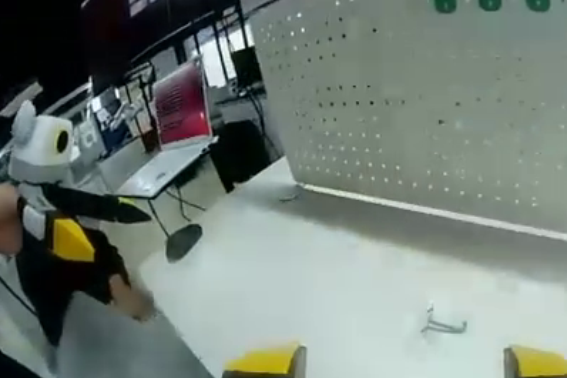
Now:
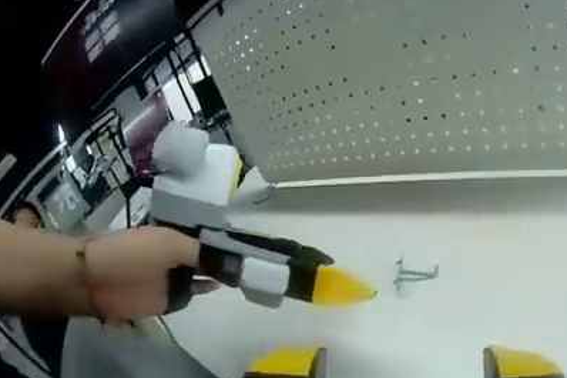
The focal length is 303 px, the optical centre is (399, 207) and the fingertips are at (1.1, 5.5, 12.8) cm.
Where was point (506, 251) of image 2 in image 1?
[531, 317]
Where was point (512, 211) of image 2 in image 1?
[538, 271]
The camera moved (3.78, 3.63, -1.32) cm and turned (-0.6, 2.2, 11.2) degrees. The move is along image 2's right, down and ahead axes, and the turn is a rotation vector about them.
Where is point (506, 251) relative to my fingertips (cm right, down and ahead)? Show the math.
Same point in image 1: (531, 317)
Lens distortion: too large to triangulate
Depth: about 30.8 cm
Right of the camera: about 11.5 cm
Down from the camera: about 4.7 cm
Offset = (right, down, depth) - fingertips = (11.5, 4.7, 30.8) - (1.1, 5.5, 12.8) = (10.4, -0.8, 18.0) cm
Between the fingers? no
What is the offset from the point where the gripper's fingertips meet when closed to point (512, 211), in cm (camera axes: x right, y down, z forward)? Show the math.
Same point in image 1: (538, 271)
Lens distortion: too large to triangulate
Depth: about 35.3 cm
Right of the camera: about 13.8 cm
Down from the camera: about 0.5 cm
Offset = (right, down, depth) - fingertips = (13.8, 0.5, 35.3) - (1.1, 5.5, 12.8) = (12.7, -5.0, 22.5) cm
Between the fingers? no
